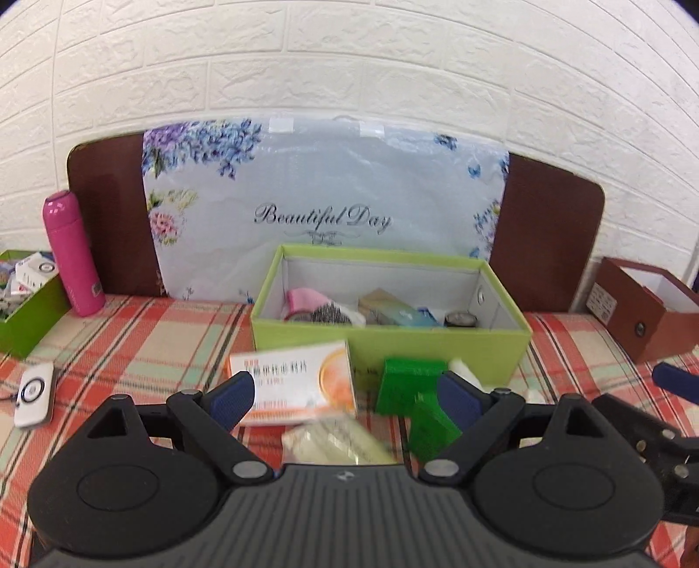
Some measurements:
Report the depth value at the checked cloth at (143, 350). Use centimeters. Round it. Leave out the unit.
34
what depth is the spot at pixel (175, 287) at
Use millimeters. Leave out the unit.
443
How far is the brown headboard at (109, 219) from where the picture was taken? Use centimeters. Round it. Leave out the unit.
38
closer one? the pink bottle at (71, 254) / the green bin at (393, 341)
green bin
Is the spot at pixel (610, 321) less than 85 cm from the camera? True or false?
true
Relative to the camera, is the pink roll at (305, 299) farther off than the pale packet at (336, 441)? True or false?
true
